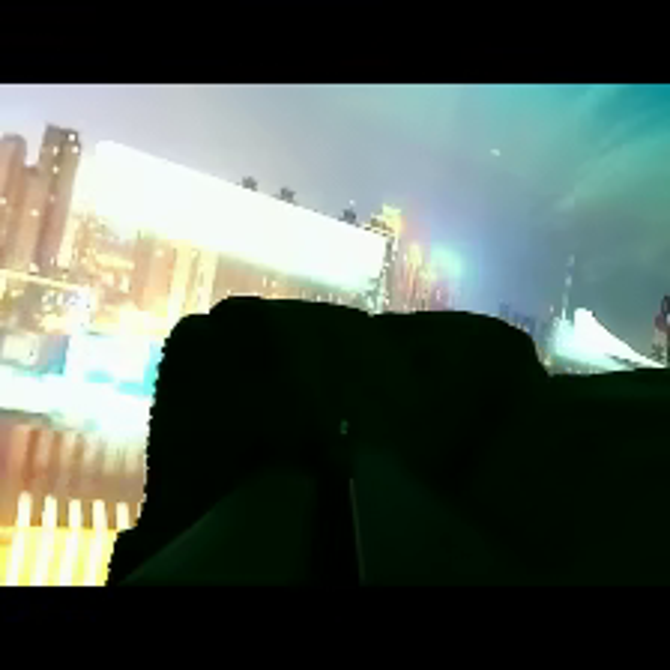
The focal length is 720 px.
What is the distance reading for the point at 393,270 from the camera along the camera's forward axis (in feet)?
1.216

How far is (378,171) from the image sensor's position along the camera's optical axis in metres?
0.369

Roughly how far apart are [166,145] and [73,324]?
0.089 m

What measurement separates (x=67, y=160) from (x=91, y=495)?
139mm

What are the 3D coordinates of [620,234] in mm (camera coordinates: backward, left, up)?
(-454, -195, 71)

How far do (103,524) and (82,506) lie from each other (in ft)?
0.038

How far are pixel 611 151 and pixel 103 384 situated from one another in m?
0.344

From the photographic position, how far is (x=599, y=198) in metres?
0.446

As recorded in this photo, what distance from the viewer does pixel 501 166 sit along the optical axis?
408 mm

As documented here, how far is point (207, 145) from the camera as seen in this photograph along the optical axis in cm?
32.5

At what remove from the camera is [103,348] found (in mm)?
301

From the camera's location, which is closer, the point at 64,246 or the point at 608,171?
the point at 64,246

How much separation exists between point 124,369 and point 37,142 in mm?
99

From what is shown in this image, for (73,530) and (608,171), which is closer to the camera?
(73,530)

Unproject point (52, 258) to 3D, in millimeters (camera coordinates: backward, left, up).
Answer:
(-293, 106, 36)

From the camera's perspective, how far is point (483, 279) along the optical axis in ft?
1.311

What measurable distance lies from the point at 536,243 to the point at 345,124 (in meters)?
0.139

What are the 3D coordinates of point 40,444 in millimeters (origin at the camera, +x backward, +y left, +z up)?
(-290, 110, -39)

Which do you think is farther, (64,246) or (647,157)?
(647,157)

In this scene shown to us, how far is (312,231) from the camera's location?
34.9 cm

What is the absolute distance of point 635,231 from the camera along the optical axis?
0.461m
